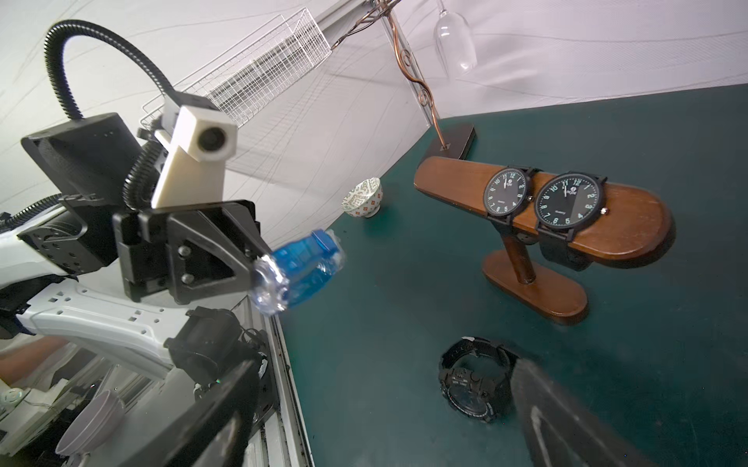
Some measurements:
Q1. Is it at most 11 cm in a straight line from the gripper's fingertips to the black watch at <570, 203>?
A1. no

Q2. Are the fingertips left or right of the low brown wooden T-shaped stand at <629, 237> from this viewpoint?
A2. left

Q3. Should the gripper go up or down in the frame to approach the low brown wooden T-shaped stand at <629, 237>?
A3. up

